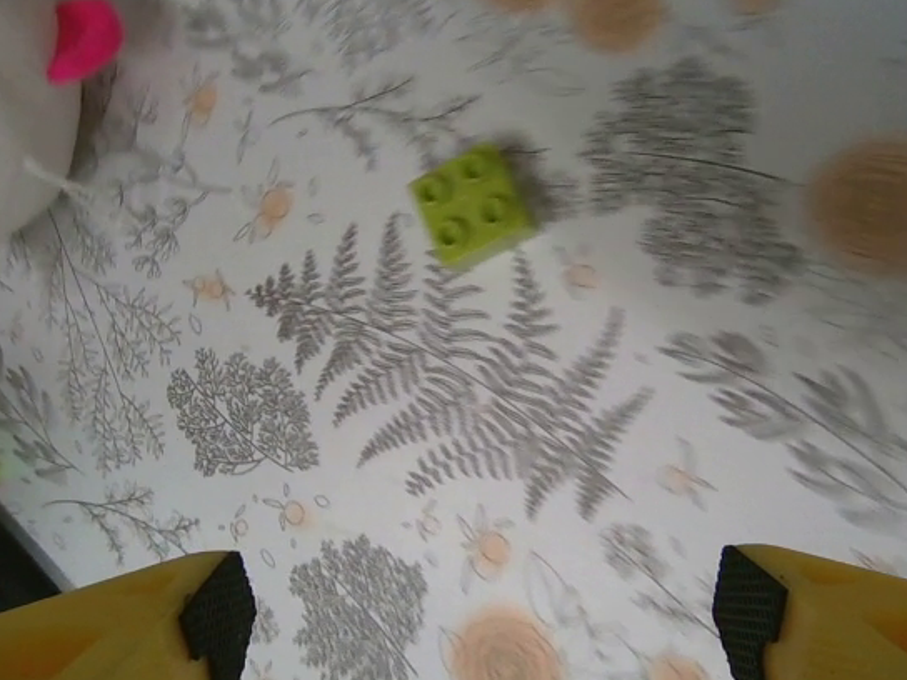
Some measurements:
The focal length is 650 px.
End effector frame, image vertical: up or down toward the green lego? Answer in JSON. Answer: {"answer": "up"}
what's the forward distance to the green lego from the fingertips along the gripper's axis
Measure in m. Answer in JSON. Answer: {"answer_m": 0.139}
What is the lateral distance, with direction, from the gripper tips to the green lego? Measure in m. Answer in JSON. Use signs: + is right. Answer: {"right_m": -0.001}
